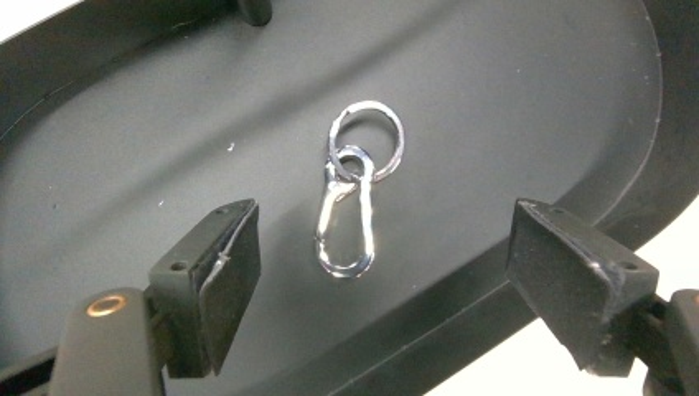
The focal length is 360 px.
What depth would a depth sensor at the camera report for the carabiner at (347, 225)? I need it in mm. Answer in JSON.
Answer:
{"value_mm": 140}
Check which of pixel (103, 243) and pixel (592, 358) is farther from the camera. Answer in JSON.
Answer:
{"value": "pixel (103, 243)"}
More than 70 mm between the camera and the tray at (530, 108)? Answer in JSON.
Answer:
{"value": true}
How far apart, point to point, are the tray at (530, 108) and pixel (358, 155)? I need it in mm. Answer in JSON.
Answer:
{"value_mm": 75}
